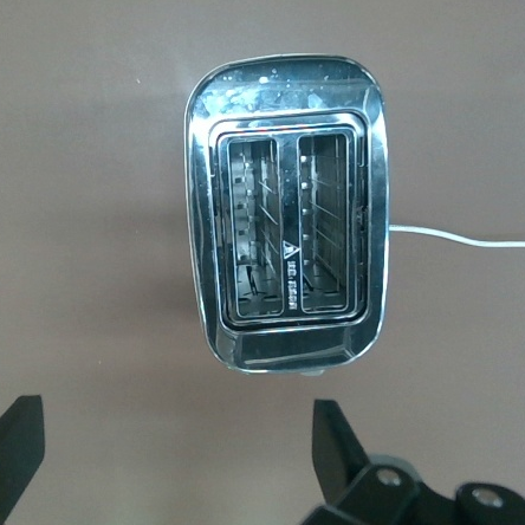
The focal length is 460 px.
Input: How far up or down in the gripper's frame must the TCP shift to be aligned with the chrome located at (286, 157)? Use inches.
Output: 4.0 inches up
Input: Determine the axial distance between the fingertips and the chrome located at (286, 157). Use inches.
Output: 7.6 inches
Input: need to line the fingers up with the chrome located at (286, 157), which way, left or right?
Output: right
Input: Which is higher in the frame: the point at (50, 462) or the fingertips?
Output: the fingertips
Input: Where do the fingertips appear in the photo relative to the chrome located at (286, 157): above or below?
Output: below
